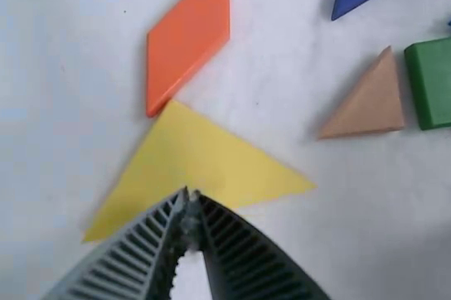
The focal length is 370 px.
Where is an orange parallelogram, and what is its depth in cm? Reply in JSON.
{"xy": [189, 36], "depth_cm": 15.1}
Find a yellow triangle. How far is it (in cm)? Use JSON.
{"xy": [196, 164], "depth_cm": 14.6}
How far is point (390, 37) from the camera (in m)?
0.154
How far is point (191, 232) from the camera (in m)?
0.115
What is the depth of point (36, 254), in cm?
15.7
